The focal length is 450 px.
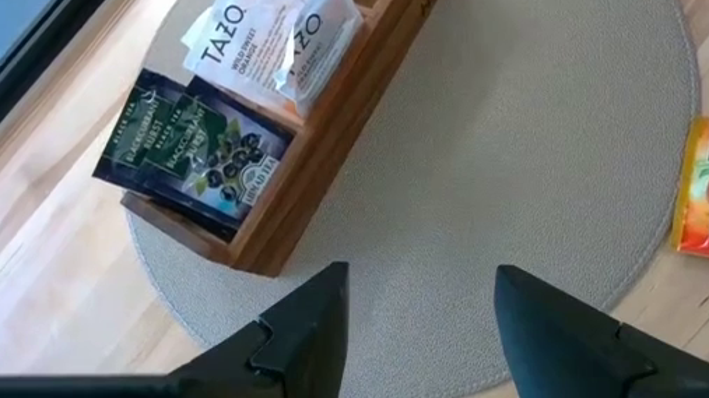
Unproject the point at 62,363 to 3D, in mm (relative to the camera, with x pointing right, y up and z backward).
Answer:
(-198, -112, -318)

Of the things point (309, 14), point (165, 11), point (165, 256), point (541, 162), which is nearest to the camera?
point (309, 14)

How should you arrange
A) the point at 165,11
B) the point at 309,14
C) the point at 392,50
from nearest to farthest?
the point at 309,14 < the point at 392,50 < the point at 165,11

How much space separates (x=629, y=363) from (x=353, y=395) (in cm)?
21.2

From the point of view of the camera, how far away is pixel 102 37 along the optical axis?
398 millimetres

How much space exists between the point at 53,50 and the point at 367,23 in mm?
305

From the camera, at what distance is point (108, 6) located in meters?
0.407

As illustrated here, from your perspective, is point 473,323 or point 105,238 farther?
point 105,238

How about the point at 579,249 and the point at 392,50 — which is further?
the point at 392,50

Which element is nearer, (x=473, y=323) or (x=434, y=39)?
(x=473, y=323)

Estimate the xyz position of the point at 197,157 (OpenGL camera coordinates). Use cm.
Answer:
(-8.6, 2.3, -25.8)

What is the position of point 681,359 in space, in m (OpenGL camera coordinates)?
(0.047, -0.023, -0.060)

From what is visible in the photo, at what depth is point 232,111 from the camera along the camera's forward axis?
0.849ft

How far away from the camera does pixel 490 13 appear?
11.29 inches

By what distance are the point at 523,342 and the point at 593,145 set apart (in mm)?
194

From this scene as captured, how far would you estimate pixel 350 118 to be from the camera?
0.275 m

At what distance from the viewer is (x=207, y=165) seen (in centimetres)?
25.9

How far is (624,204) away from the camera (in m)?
0.230

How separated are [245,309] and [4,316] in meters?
0.198

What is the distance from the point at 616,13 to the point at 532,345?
25.7 cm

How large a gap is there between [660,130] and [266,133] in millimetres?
218

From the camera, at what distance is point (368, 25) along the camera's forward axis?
0.839ft

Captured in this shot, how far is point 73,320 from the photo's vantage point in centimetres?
32.5
